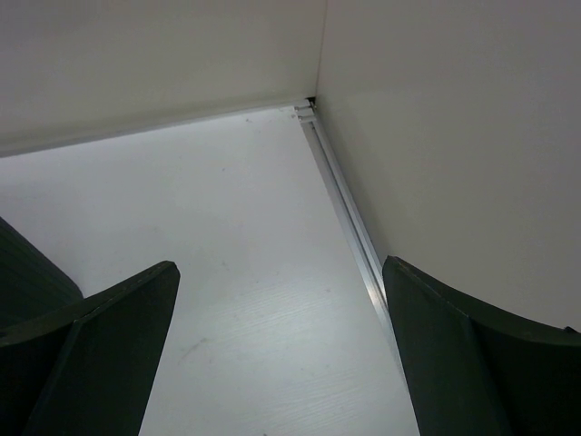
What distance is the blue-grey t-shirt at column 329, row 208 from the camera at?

not visible

From the camera, how far is the metal rail at column 349, row 218?

68.7 cm

In this picture, how far from the camera is point column 311, row 213?

67.9 cm

depth of point column 347, row 64

63.3 cm

